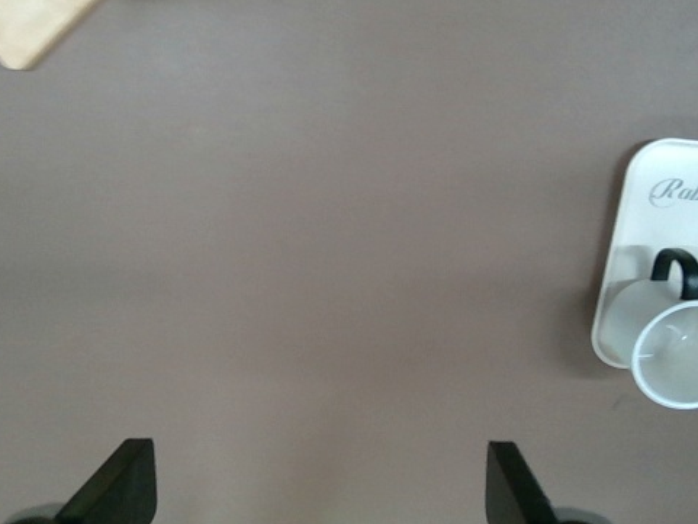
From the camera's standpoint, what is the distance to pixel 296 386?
1.947 feet

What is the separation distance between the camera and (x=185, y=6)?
50.7 centimetres

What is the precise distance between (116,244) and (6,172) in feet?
0.427

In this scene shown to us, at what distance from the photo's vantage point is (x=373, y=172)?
530 mm

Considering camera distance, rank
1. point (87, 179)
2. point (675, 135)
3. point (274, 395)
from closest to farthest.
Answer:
point (675, 135) < point (87, 179) < point (274, 395)

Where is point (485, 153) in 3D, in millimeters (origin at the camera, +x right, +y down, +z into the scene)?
(126, -100, 516)

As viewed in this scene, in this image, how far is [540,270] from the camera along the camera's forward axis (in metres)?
0.540

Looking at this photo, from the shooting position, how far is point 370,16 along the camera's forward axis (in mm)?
496

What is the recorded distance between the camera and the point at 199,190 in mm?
549

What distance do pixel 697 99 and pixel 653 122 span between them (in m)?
0.040

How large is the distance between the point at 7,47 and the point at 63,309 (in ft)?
0.859

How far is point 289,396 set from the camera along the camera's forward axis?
1.960 ft

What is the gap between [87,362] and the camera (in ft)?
1.997

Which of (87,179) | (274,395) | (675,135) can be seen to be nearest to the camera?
(675,135)

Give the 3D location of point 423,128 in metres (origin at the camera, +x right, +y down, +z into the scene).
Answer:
(0.068, -0.123, 0.516)

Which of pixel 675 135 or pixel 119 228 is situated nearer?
pixel 675 135

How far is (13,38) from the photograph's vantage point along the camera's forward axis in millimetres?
519

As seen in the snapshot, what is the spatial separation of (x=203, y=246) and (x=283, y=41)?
0.690 feet

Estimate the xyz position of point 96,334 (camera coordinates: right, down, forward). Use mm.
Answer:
(-269, 77, 600)

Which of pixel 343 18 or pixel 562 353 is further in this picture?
pixel 562 353

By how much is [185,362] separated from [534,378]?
364 mm

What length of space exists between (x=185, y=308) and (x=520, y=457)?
0.492 meters

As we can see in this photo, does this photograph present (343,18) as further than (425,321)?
No
